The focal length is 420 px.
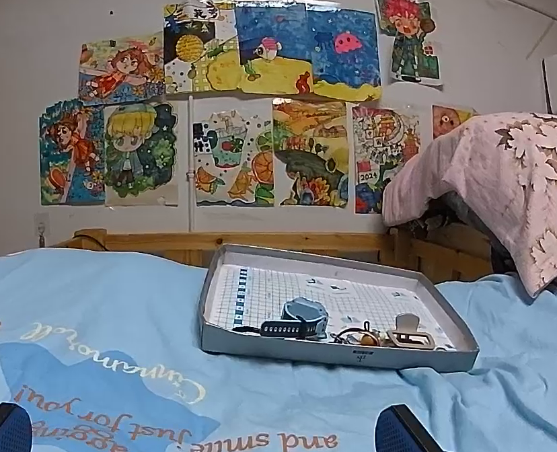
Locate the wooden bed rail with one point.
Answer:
(278, 242)

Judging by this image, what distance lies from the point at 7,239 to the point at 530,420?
159.4 centimetres

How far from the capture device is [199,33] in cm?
131.3

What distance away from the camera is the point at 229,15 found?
1318mm

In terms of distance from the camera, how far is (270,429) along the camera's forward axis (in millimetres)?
313

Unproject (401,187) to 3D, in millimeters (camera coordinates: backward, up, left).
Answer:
(-1244, 126, -382)

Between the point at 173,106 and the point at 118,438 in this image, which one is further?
the point at 173,106

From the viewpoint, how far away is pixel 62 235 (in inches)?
51.97

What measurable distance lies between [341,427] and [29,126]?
144.3cm

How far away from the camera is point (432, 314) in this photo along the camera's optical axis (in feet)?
2.000

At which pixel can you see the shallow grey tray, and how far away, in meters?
[346,356], 0.446 meters

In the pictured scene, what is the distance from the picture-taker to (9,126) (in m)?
1.263

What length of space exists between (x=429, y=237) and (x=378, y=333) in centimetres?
79.5

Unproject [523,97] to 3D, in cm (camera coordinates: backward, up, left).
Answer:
(-145.2, 56.3, -103.2)

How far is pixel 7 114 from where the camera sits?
125.8 cm

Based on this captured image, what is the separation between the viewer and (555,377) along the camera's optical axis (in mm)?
368

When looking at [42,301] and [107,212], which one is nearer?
[42,301]

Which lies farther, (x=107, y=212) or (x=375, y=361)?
(x=107, y=212)

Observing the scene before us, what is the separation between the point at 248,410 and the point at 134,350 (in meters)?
0.139

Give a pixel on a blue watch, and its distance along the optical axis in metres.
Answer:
[295,323], 0.432 metres
